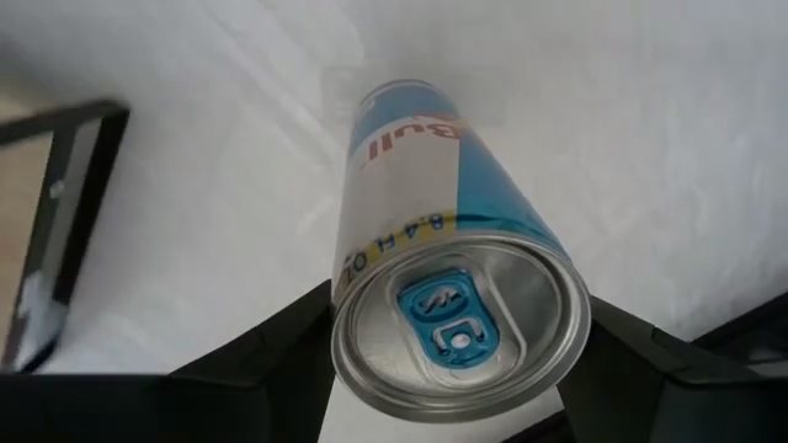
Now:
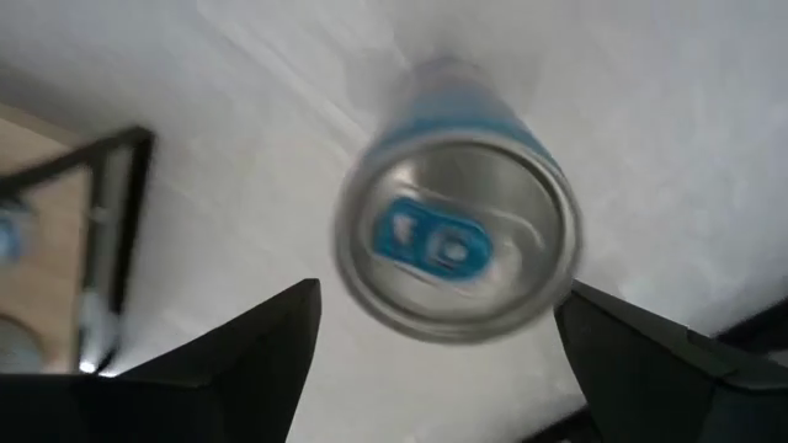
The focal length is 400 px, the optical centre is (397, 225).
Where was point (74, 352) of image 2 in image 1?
[8, 345]
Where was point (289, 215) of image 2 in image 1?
[267, 207]
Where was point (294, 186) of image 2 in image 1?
[275, 177]
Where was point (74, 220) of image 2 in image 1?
[26, 194]
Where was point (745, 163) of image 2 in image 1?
[707, 186]
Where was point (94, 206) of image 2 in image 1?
[53, 178]
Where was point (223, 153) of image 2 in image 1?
[201, 136]
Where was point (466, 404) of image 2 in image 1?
hidden
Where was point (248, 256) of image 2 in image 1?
[217, 247]
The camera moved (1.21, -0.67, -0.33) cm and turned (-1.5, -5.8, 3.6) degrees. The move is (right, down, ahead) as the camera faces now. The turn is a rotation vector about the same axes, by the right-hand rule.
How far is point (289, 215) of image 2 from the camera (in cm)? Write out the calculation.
Match in image 1: (267, 207)
Lens distortion: small
With the camera's turn undone = (267, 207) rotated by (1.5, 5.8, -3.6) degrees = (309, 204)
Parallax in x = 309 - 289 = 20 px
Pixels from centre = 309 - 397 = -88 px
Depth = (focal length * move right - pixels from centre * move ahead) / parallax = (400 * 1.21 - (-88) * (-0.33)) / 20 = (484 - 29.04) / 20 = 454.96 / 20 = 22.7 cm
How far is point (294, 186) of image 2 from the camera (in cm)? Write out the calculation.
Match in image 1: (275, 177)
Lens distortion: small
With the camera's turn undone = (275, 177) rotated by (1.5, 5.8, -3.6) degrees = (315, 174)
Parallax in x = 315 - 294 = 21 px
Pixels from centre = 315 - 397 = -82 px
Depth = (focal length * move right - pixels from centre * move ahead) / parallax = (400 * 1.21 - (-82) * (-0.33)) / 21 = (484 - 27.06) / 21 = 456.94 / 21 = 21.8 cm
